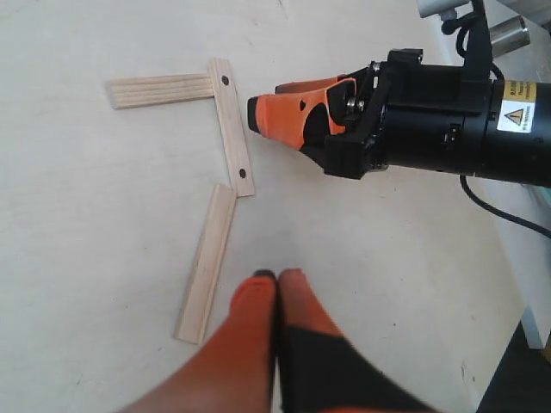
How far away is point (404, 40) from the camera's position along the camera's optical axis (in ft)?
2.119

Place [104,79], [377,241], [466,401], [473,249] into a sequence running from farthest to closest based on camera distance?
[473,249] > [466,401] > [377,241] > [104,79]

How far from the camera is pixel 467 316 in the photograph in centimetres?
54.7

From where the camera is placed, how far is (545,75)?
1.430 metres

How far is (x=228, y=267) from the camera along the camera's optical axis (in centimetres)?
29.3

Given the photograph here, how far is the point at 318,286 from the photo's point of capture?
35.5 cm

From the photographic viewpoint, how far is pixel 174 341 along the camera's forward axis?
0.826 ft

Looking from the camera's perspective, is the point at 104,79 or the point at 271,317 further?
the point at 104,79

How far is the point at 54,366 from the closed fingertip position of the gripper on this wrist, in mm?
151

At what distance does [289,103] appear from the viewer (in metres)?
0.263

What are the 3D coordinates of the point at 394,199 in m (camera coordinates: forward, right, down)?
(0.492, 0.140, 0.014)

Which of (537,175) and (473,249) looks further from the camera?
(473,249)

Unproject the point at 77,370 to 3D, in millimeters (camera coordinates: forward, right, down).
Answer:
(214, -98, 92)

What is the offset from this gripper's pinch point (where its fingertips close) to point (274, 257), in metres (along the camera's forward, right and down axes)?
(0.206, -0.002, 0.022)

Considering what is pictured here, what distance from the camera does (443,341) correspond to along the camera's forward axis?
485mm

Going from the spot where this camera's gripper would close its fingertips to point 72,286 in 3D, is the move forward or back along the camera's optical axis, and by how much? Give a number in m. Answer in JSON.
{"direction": "forward", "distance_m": 0.103}

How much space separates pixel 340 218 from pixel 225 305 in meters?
0.162

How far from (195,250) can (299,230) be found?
0.108m

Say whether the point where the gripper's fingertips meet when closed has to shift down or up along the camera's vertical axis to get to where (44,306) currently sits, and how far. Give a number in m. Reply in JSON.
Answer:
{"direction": "down", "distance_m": 0.027}

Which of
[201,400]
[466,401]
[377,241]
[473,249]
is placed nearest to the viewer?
[201,400]

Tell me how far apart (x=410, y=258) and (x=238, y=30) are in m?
0.306

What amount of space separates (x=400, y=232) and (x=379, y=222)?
42mm

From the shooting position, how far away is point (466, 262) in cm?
58.8

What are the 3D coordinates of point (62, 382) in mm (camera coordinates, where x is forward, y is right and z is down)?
(209, -103, 95)

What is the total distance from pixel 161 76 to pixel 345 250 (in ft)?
0.730

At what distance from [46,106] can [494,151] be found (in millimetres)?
243

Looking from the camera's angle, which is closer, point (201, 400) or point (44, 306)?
point (201, 400)
